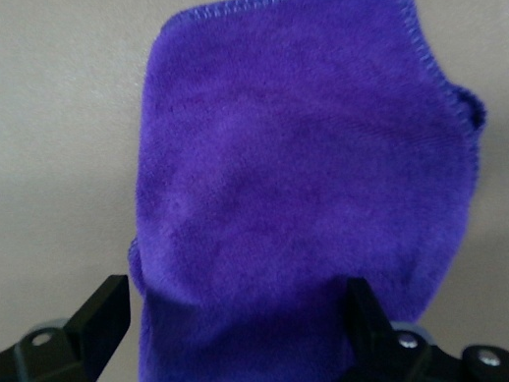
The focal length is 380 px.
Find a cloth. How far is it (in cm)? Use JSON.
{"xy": [304, 156], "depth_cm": 14.6}
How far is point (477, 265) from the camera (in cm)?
15.6
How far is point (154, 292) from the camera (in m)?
0.139
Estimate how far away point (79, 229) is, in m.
0.177
